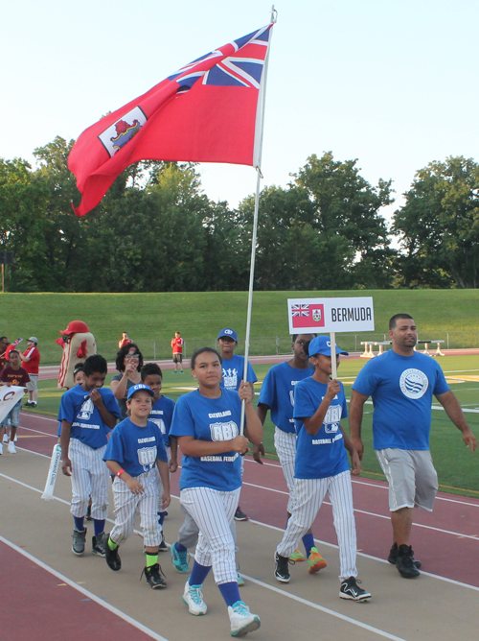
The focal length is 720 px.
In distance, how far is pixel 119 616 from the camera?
16.1ft

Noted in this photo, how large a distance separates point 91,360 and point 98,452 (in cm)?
89

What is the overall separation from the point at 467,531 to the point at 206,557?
3442 mm

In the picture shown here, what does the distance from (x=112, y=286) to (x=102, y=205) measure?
8.36 meters

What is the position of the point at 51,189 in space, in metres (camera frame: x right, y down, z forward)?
(-19.30, -13.41, 73.50)

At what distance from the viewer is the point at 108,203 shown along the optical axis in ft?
238

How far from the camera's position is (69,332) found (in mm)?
10359

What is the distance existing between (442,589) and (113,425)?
3.23 metres

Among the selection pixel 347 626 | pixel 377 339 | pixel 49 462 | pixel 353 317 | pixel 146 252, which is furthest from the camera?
pixel 146 252

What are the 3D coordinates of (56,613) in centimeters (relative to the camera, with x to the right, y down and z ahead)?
(-127, 203, 496)

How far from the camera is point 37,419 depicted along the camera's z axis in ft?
57.2

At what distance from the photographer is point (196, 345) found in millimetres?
44750

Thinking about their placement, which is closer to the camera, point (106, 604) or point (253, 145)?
point (106, 604)

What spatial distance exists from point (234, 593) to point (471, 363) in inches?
1269

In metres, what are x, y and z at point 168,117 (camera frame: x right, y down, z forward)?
(-0.69, -1.96, 6.93)

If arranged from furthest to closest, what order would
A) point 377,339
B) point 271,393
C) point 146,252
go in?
point 146,252
point 377,339
point 271,393

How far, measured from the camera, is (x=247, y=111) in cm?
664

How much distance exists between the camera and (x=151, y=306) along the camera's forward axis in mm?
56031

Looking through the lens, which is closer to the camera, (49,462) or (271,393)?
(271,393)

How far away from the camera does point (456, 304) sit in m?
63.2

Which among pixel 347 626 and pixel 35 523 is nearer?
pixel 347 626

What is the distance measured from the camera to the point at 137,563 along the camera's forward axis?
6289 mm

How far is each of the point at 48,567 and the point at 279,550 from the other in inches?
79.1
